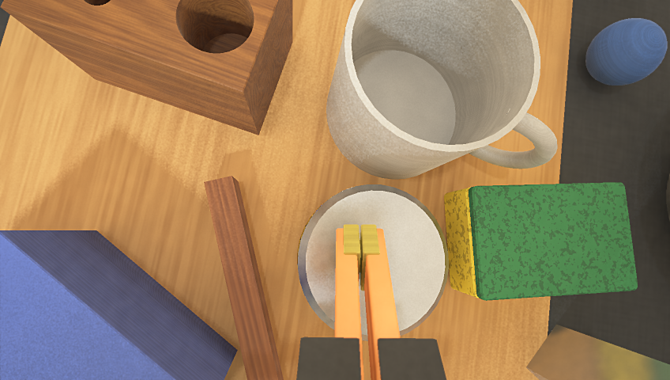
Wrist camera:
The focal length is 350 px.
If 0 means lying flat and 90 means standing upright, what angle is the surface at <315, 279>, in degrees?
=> Approximately 0 degrees.
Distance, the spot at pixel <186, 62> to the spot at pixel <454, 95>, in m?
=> Approximately 0.168 m.
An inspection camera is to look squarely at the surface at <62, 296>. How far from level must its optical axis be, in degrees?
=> Approximately 90 degrees.
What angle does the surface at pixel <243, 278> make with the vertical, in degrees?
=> Approximately 90 degrees.
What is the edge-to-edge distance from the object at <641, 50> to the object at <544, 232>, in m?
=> Approximately 0.076 m.
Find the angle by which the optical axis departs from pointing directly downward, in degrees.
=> Approximately 10 degrees.
